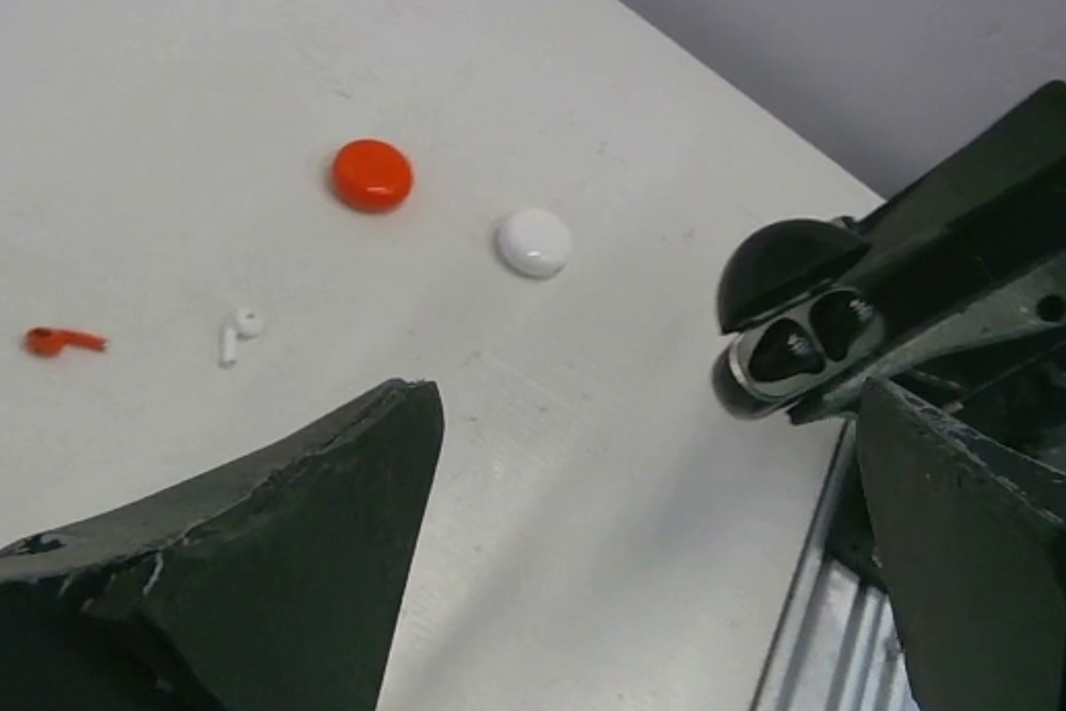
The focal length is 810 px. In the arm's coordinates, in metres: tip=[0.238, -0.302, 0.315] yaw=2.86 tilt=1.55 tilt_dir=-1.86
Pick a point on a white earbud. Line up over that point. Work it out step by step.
White earbud: at (234, 334)
Spot straight below the gripper: (362, 707)
Gap right in the image ≈ -0.105 m
Gap up in the image ≈ 0.164 m
Image right, in the arm's axes = (cos(yaw), sin(yaw)) = (cos(2.86), sin(2.86)) = (-0.961, 0.278)
Image up, in the arm's axes = (-sin(yaw), cos(yaw)) = (-0.278, -0.961)
Move = gap right × image right + gap up × image up = -0.105 × (-0.961, 0.278) + 0.164 × (-0.278, -0.961) = (0.055, -0.187) m
New position = tip + move = (0.238, -0.302) + (0.055, -0.187) = (0.293, -0.489) m
Length of the move = √(0.055² + (-0.187)²) = 0.195 m
Already lined up (within 0.02 m)? 0.195 ≥ 0.02, so no
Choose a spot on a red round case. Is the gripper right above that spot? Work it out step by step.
Red round case: at (370, 174)
Spot straight below the gripper: (362, 707)
Gap right in the image ≈ -0.065 m
Gap up in the image ≈ 0.284 m
Image right, in the arm's axes = (cos(yaw), sin(yaw)) = (cos(2.86), sin(2.86)) = (-0.961, 0.278)
Image up, in the arm's axes = (-sin(yaw), cos(yaw)) = (-0.278, -0.961)
Move = gap right × image right + gap up × image up = -0.065 × (-0.961, 0.278) + 0.284 × (-0.278, -0.961) = (-0.016, -0.291) m
New position = tip + move = (0.238, -0.302) + (-0.016, -0.291) = (0.222, -0.593) m
Length of the move = √((-0.016)² + (-0.291)²) = 0.291 m
Lined up (within 0.02 m)? 0.291 ≥ 0.02, so no
